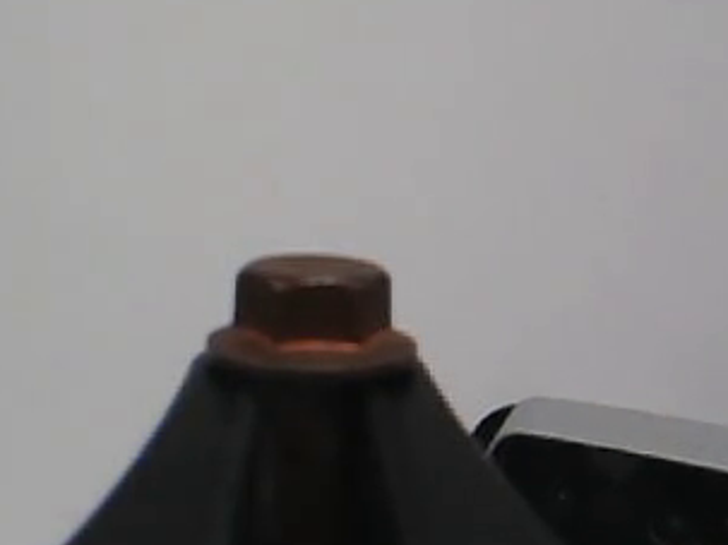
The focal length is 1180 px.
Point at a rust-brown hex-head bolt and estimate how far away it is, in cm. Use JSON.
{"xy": [294, 296], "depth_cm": 11.0}
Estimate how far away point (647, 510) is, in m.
0.204
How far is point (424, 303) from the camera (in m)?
0.674
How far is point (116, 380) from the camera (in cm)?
70.1
